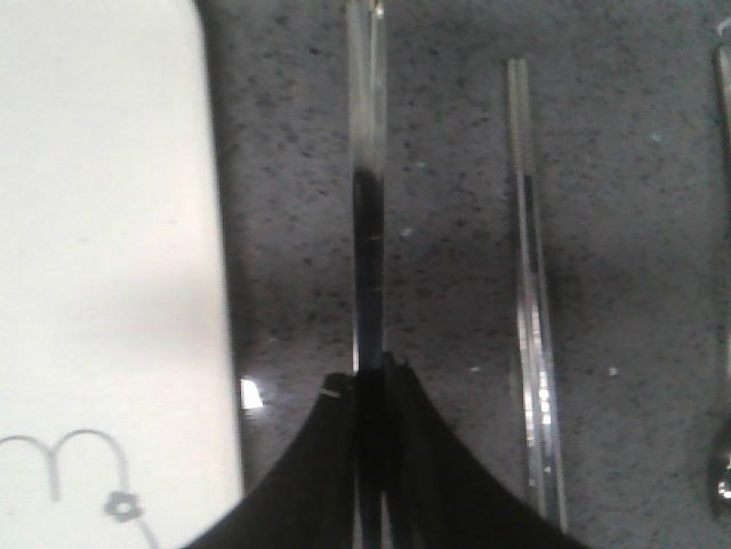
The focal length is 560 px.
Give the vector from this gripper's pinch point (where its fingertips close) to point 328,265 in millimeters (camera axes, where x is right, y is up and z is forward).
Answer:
(-15, 30, 80)

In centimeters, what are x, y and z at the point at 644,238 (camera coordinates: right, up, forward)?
(10.4, 0.8, 20.9)

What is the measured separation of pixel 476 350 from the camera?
204 millimetres

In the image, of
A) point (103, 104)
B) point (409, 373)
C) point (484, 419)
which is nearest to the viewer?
point (409, 373)

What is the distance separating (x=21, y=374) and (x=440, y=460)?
0.16 metres

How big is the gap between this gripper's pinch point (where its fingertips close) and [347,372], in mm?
83

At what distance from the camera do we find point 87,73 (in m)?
0.18

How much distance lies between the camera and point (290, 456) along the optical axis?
82 mm

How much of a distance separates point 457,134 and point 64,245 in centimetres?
13.8

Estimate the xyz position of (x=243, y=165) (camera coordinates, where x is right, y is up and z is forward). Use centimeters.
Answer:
(-4.0, 3.3, 19.2)

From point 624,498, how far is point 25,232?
23.1cm

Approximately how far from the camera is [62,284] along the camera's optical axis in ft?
0.61

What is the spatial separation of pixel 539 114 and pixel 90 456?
0.637 ft

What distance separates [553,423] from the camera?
20.8 cm

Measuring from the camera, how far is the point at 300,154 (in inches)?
7.63

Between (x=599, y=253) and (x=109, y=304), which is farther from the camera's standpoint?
(x=599, y=253)

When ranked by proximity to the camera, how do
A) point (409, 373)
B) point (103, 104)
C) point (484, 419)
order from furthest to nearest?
point (484, 419)
point (103, 104)
point (409, 373)

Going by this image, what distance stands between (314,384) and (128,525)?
0.08m

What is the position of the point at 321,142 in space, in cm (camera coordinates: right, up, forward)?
(-1.4, 4.1, 19.4)

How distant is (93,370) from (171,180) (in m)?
0.07

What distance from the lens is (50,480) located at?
187mm

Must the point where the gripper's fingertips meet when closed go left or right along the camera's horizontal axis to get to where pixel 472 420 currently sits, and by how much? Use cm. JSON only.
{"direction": "right", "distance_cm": 3.7}

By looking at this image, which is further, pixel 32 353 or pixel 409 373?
pixel 32 353

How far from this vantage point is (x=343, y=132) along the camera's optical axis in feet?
0.64

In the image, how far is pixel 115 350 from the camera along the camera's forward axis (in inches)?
7.41

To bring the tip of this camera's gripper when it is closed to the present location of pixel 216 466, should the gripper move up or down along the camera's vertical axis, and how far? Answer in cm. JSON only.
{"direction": "down", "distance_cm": 3.8}
